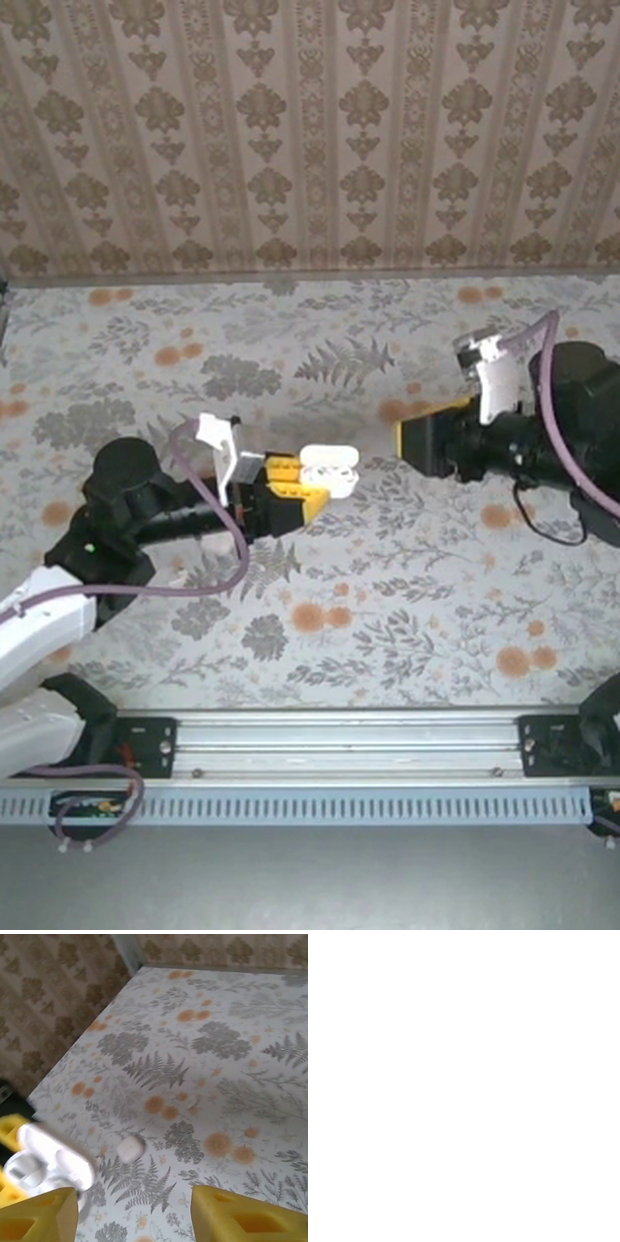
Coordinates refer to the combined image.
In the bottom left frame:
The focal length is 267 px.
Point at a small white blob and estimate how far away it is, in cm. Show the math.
Location: (129, 1149)
Edges: (122, 1140), (139, 1157)
Size in pixels = √((139 − 122)² + (1157 − 1140)²) = 24 px
Actual size ≈ 4.3 cm
Depth = focal length × actual size / size in pixels = 267 × 4.3 / 24 = 47.8 cm
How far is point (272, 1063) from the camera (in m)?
0.454
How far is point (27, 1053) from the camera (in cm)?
75.6
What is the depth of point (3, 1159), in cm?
21.3
